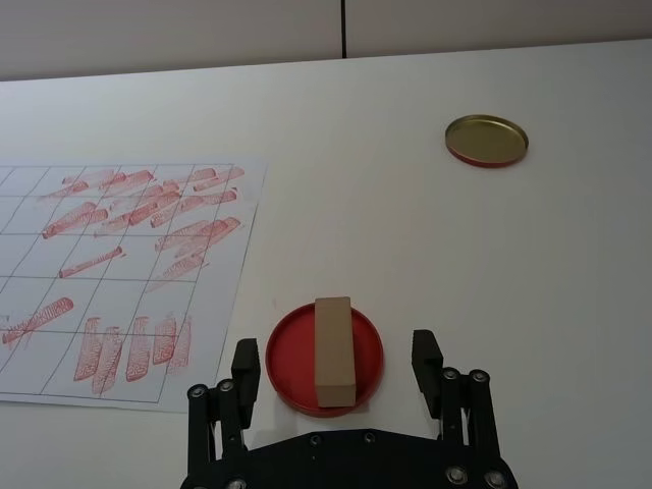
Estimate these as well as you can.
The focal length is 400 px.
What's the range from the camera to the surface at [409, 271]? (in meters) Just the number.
0.263
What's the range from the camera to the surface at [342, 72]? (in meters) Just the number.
0.415
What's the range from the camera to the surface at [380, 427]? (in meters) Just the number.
0.204
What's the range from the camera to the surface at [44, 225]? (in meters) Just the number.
0.304
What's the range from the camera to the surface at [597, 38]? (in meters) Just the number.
0.428
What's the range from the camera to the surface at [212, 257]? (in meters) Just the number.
0.278
